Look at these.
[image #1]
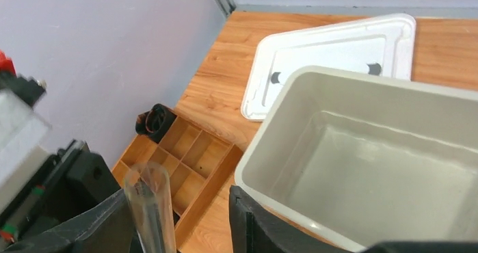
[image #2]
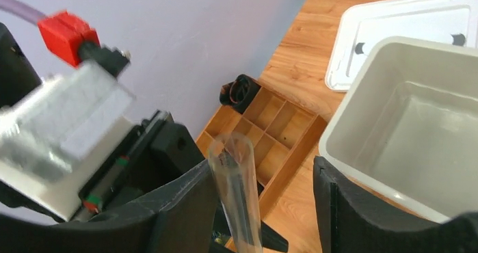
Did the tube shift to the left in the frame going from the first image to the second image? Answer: no
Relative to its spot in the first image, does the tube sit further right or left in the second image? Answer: right
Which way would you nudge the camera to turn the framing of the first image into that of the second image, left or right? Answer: left
